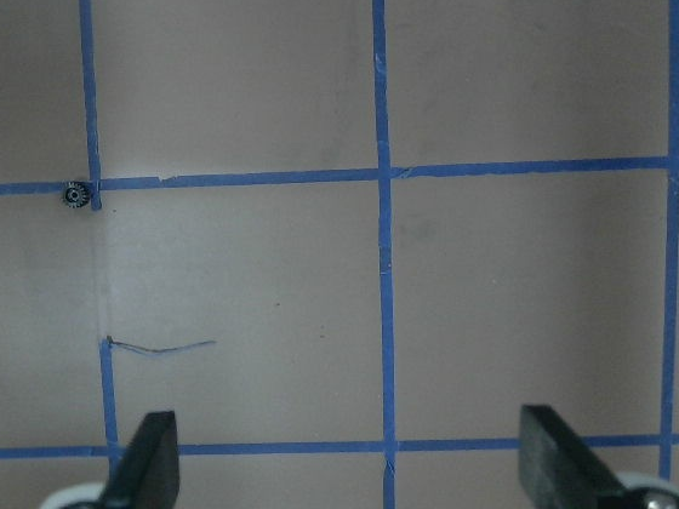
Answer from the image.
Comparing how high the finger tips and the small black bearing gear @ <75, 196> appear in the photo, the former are lower.
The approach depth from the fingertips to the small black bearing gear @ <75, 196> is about 32 centimetres.
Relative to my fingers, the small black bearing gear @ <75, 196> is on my left.
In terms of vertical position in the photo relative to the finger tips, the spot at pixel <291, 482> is further down.
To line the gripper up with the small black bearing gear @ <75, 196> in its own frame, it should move 21 centimetres left and 4 centimetres up.
